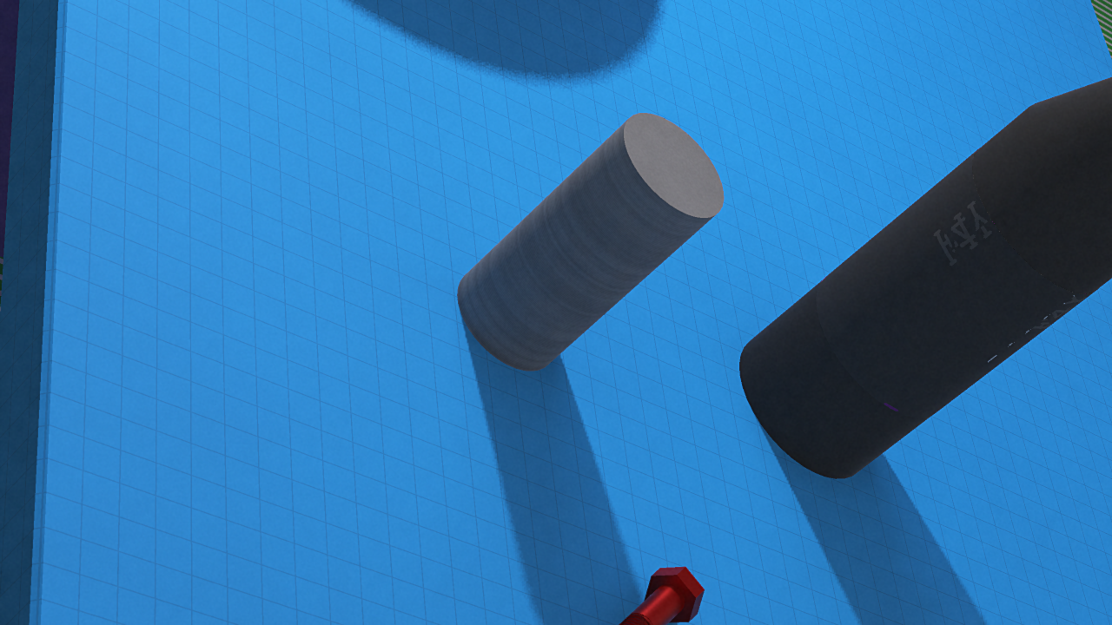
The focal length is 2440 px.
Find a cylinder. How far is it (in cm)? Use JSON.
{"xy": [590, 242], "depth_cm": 73.2}
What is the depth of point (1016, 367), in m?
0.980
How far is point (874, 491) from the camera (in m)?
0.859
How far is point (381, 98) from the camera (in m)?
0.807
